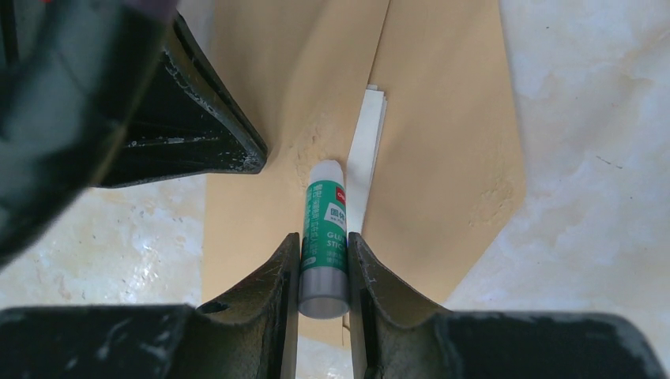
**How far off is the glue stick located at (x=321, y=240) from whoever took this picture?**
5.2 inches

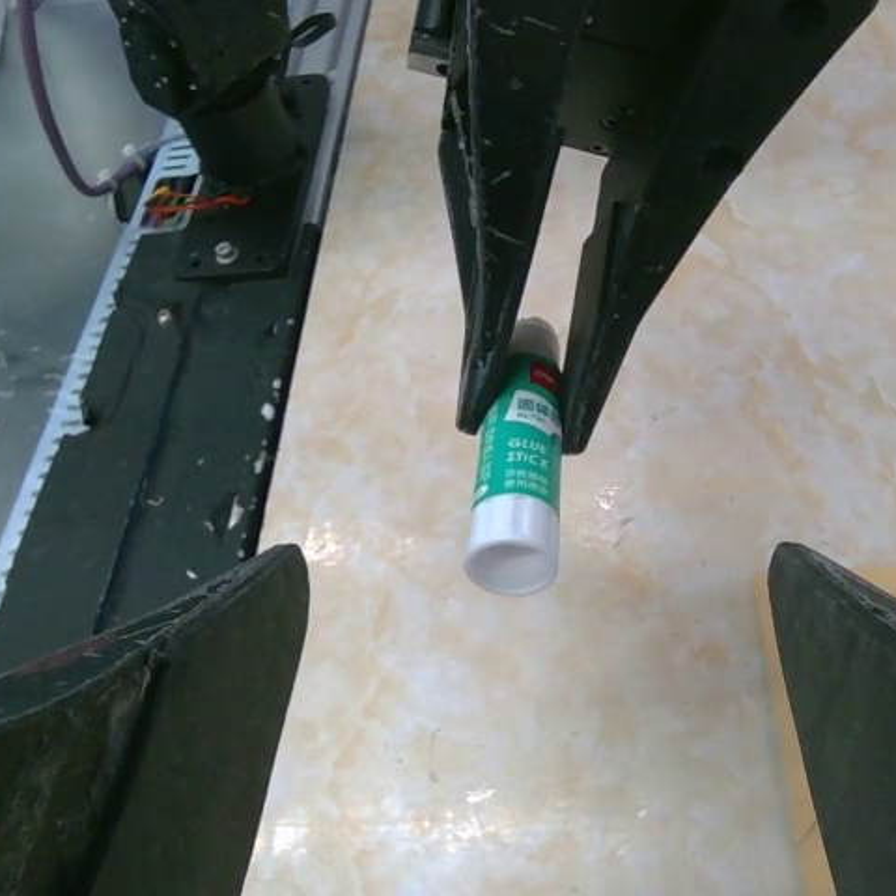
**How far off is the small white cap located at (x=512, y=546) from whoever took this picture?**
6.3 inches

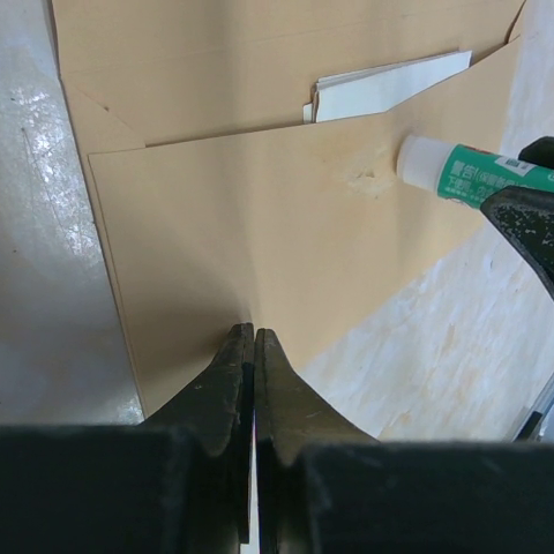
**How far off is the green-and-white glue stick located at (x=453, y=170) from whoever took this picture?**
6.7 inches

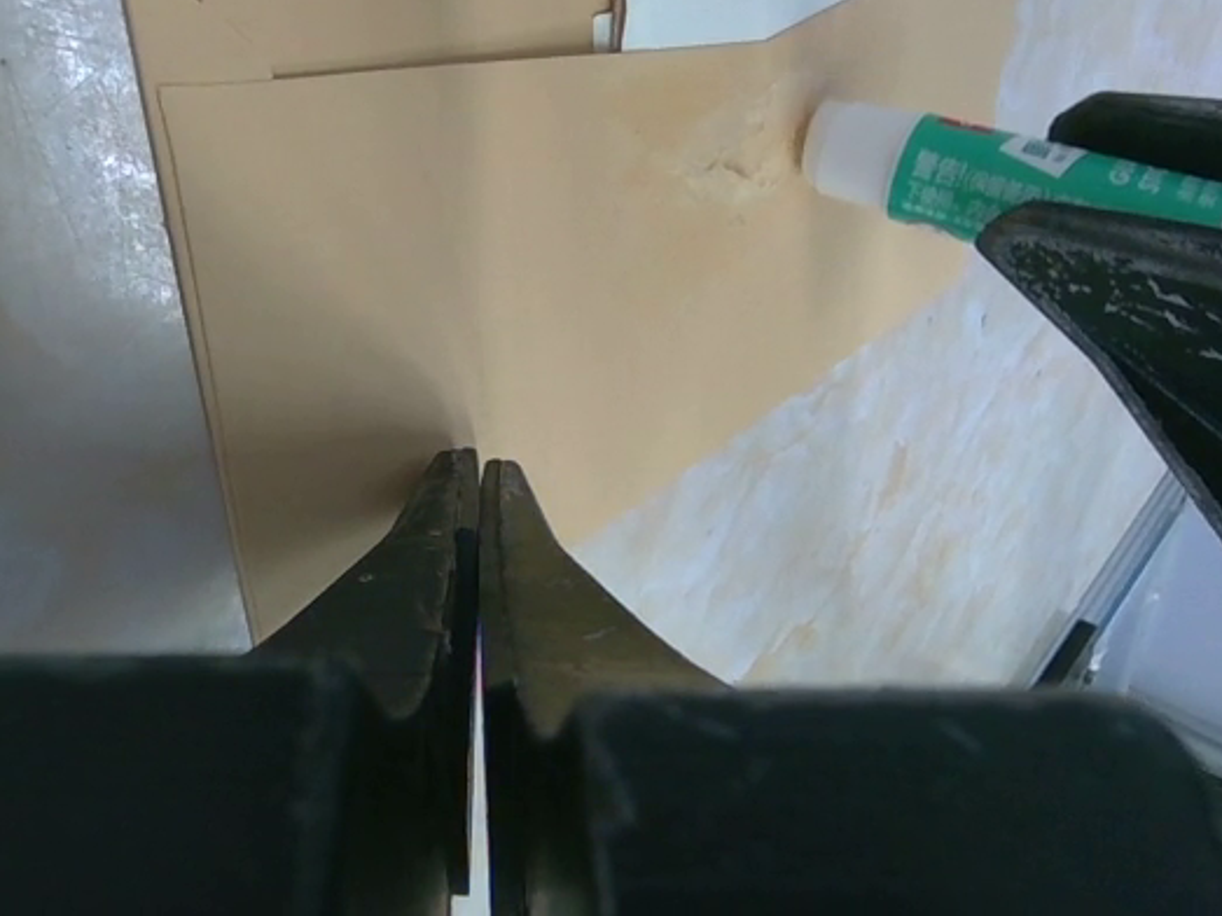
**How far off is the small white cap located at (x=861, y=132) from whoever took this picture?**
7.1 inches

